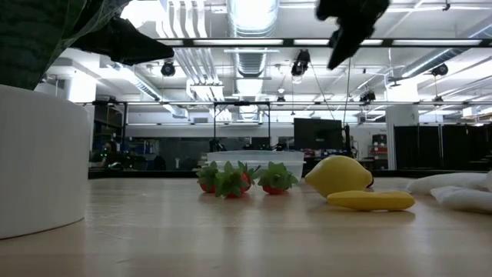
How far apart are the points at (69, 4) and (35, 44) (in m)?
0.083
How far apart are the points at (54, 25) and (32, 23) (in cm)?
2.9
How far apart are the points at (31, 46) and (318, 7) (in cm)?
48.1
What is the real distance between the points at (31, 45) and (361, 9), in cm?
51.7
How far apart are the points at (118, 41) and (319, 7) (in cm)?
36.2
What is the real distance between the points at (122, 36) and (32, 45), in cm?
14.4
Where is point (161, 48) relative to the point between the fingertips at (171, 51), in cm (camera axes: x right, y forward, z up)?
-0.8, -2.3, -0.1
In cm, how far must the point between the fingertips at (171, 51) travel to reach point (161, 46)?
2.4
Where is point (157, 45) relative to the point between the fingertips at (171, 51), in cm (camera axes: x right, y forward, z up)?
-1.5, -2.7, 0.2
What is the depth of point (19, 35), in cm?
36.6
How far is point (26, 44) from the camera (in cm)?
37.2
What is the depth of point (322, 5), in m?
0.460
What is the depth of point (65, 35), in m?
0.380
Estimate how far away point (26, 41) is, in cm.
37.0
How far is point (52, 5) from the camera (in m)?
0.378
